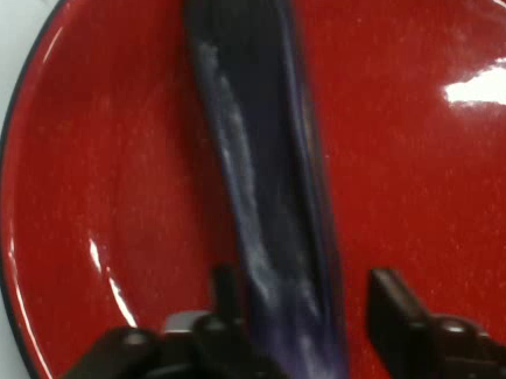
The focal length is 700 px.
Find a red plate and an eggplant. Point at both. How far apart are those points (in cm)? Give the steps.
Red plate: at (103, 188), depth ≈ 25.5 cm
Eggplant: at (260, 128), depth ≈ 24.1 cm
Difference across the image ≈ 5.9 cm
Depth difference = 25.5 − 24.1 = 1.4 cm
Straight-line distance = √(difference across the image² + depth difference²) = √(5.9² + 1.4²) = 6.1 cm
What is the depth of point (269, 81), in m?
0.24
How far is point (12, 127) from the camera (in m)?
0.23
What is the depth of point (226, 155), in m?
0.24
